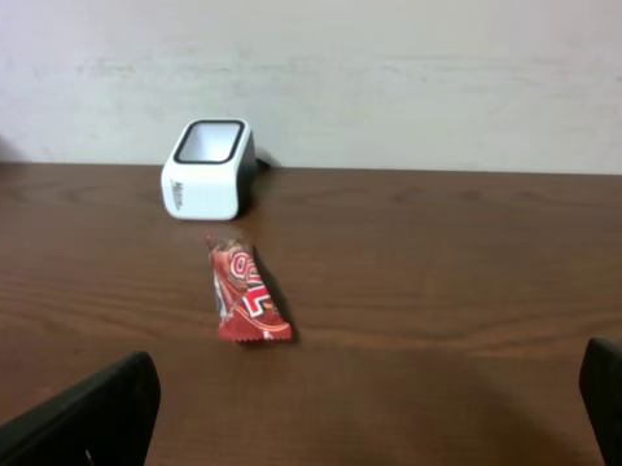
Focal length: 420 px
Moving straight along its axis, the tool tip reaches the level of the white barcode scanner after 14.7 inches.
To grasp the white barcode scanner, the jaws have to slide left.
